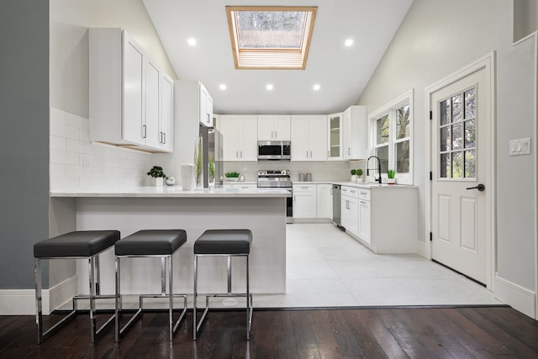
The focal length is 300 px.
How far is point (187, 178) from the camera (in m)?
2.680
